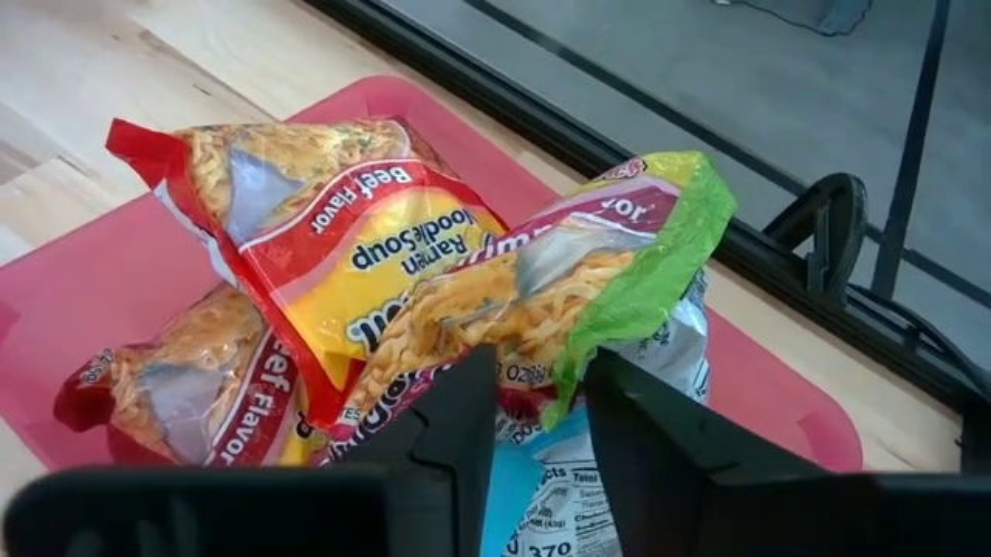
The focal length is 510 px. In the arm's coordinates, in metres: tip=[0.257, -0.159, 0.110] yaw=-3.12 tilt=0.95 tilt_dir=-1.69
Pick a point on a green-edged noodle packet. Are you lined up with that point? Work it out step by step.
Green-edged noodle packet: pixel (621, 265)
Spot straight below the gripper: (544, 366)
Offset right in the image ≈ 0.014 m
Offset up in the image ≈ 0.020 m
Image right, in the arm's axes = (cos(yaw), sin(yaw)) = (cos(-3.12), sin(-3.12)) = (-1.000, -0.022)
Image up, in the arm's axes = (-sin(yaw), cos(yaw)) = (0.022, -1.000)
Move = offset right × image right + offset up × image up = 0.014 × (-1.000, -0.022) + 0.020 × (0.022, -1.000) = (-0.014, -0.020) m
Target = tip + move = (0.257, -0.159) + (-0.014, -0.020) = (0.243, -0.179) m
Length of the move = √((-0.014)² + (-0.020)²) = 0.024 m
Lined up (within 0.02 m)? 0.024 ≥ 0.02, so no
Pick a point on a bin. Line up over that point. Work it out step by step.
Bin: pixel (93, 279)
Spot straight below the gripper: (544, 366)
Offset right in the image ≈ -0.138 m
Offset up in the image ≈ 0.050 m
Image right, in the arm's axes = (cos(yaw), sin(yaw)) = (cos(-3.12), sin(-3.12)) = (-1.000, -0.022)
Image up, in the arm's axes = (-sin(yaw), cos(yaw)) = (0.022, -1.000)
Move = offset right × image right + offset up × image up = -0.138 × (-1.000, -0.022) + 0.050 × (0.022, -1.000) = (0.139, -0.047) m
Target = tip + move = (0.257, -0.159) + (0.139, -0.047) = (0.396, -0.206) m
Length of the move = √(0.139² + (-0.047)²) = 0.147 m
Already lined up (within 0.02 m)? 0.147 ≥ 0.02, so no
